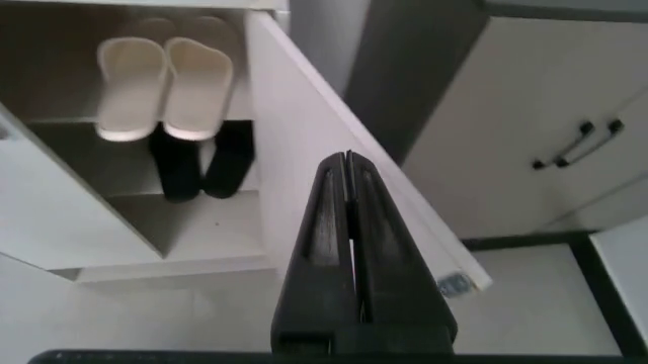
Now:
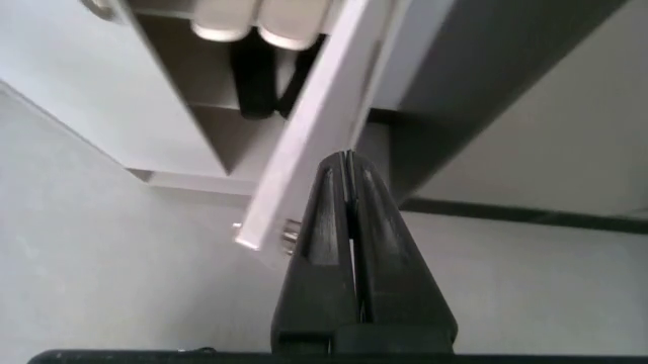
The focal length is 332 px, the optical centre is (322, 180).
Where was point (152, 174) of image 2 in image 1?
[80, 271]
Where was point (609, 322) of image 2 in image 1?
[551, 332]
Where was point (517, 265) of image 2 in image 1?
[462, 294]
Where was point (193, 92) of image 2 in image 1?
[114, 183]
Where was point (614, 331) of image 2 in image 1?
[557, 339]
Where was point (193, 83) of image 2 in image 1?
[114, 174]
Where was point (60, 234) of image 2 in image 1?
out of view
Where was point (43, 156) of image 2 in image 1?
out of view
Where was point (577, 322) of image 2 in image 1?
[525, 338]
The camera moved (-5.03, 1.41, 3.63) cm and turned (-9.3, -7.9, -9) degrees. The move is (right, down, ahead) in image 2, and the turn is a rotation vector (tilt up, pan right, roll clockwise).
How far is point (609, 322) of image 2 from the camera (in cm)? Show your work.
In image 1: (551, 332)
Lens distortion: small
Corrected for the turn = (551, 332) rotated by (9.3, 7.9, 9) degrees = (581, 321)
Disparity in x = 581 - 609 = -28 px
Pixels from centre = 581 - 322 = 259 px
Depth = (focal length × move right - pixels from centre × move ahead) / disparity = (332 × (-5.03) - 259 × 3.63) / (-28) = (-1669.96 - 940.17) / (-28) = -2610.13 / (-28) = 93.2 cm
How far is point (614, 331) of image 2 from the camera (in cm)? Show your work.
In image 1: (557, 339)
Lens distortion: small
Corrected for the turn = (557, 339) rotated by (9.3, 7.9, 9) degrees = (586, 329)
Disparity in x = 586 - 614 = -28 px
Pixels from centre = 586 - 322 = 264 px
Depth = (focal length × move right - pixels from centre × move ahead) / disparity = (332 × (-5.03) - 264 × 3.63) / (-28) = (-1669.96 - 958.32) / (-28) = -2628.28 / (-28) = 93.9 cm
